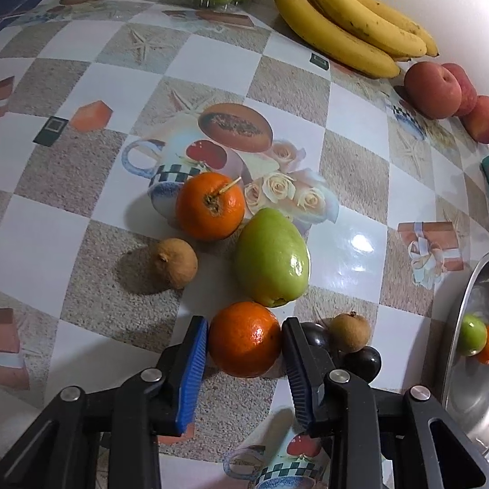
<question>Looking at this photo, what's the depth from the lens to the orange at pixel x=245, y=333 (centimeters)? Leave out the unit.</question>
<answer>11.3</answer>
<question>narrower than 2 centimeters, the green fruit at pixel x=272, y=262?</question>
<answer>Nope.</answer>
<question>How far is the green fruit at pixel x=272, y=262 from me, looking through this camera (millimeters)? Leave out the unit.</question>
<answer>130</answer>
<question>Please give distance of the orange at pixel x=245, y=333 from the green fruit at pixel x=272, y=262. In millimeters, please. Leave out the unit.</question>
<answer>36</answer>
